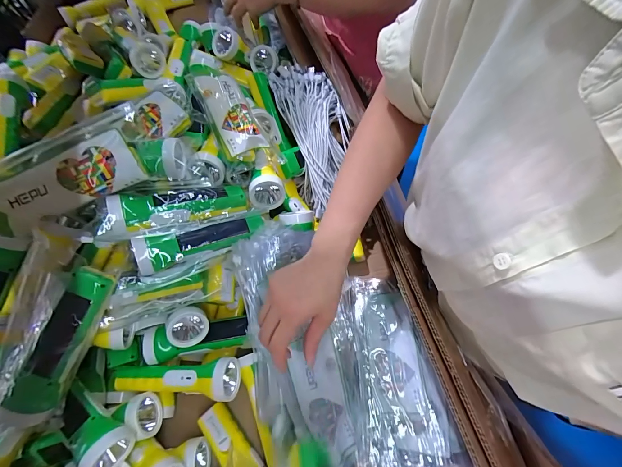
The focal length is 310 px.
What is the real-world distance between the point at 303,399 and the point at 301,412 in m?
0.01

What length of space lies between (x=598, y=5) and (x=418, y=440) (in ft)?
1.57

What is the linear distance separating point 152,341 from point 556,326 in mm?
462

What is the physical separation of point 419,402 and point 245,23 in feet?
2.47

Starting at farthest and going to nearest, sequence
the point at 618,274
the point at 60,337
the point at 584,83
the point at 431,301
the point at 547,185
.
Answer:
the point at 431,301, the point at 60,337, the point at 547,185, the point at 618,274, the point at 584,83

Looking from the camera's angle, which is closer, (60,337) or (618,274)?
(618,274)

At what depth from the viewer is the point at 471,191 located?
0.747 ft

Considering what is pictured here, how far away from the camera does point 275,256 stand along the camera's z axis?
42.4 centimetres

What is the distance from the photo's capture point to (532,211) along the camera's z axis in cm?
19.8

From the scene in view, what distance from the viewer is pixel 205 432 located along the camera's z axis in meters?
0.43

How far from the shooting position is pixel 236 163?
44.3 cm

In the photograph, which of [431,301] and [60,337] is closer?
[60,337]

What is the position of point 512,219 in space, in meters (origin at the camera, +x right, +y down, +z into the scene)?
(0.135, -0.010, 0.207)

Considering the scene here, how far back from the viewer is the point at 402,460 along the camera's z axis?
41.8cm

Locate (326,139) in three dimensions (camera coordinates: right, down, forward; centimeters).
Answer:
(2.5, -15.0, 48.8)

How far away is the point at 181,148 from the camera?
0.41 meters

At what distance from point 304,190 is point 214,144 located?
0.17m

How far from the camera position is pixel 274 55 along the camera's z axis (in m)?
0.59

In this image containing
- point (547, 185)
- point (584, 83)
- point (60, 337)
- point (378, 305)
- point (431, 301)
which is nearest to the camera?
point (584, 83)

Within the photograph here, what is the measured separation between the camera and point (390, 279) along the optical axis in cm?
52.0

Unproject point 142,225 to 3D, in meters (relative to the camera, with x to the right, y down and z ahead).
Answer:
(-0.201, -0.010, 0.366)

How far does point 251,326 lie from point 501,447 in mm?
323

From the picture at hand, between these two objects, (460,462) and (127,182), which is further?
(460,462)
